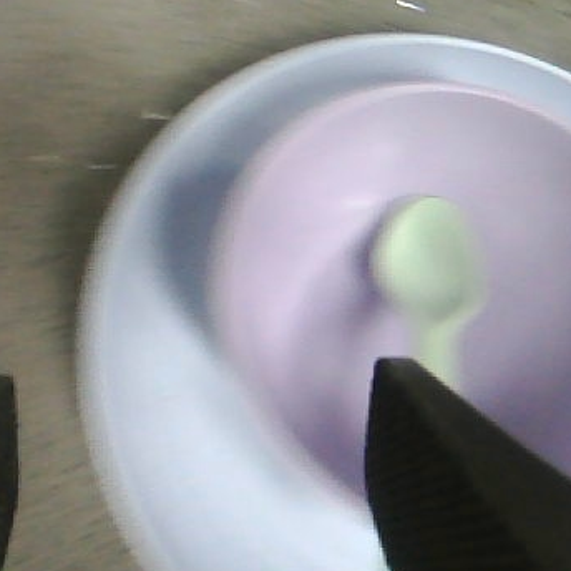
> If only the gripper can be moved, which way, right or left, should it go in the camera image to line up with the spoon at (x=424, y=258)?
Right.
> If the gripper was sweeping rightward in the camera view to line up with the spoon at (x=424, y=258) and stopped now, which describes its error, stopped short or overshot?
Stopped short.
